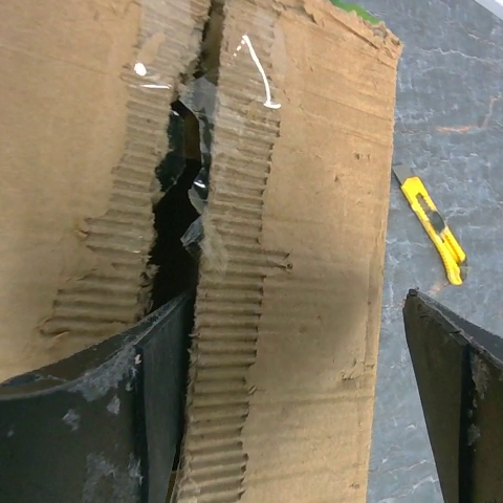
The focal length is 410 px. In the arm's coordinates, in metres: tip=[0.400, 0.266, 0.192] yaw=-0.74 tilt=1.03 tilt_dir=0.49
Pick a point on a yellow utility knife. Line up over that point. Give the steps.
Yellow utility knife: at (453, 256)
Going straight down, the gripper lands at: (302, 302)
Offset right in the picture ≈ 0.275 m
Offset up in the picture ≈ 0.029 m
Picture right, in the arm's axes = (cos(yaw), sin(yaw)) = (cos(-0.74), sin(-0.74)) = (0.738, -0.674)
Picture up, in the arm's axes = (-sin(yaw), cos(yaw)) = (0.674, 0.738)
Move = offset right × picture right + offset up × picture up = 0.275 × (0.738, -0.674) + 0.029 × (0.674, 0.738) = (0.222, -0.164) m
Target = tip + move = (0.400, 0.266) + (0.222, -0.164) = (0.622, 0.102) m
Distance to move = √(0.222² + (-0.164)²) = 0.276 m
Lined up before moving (within 0.02 m)? 0.276 ≥ 0.02, so no
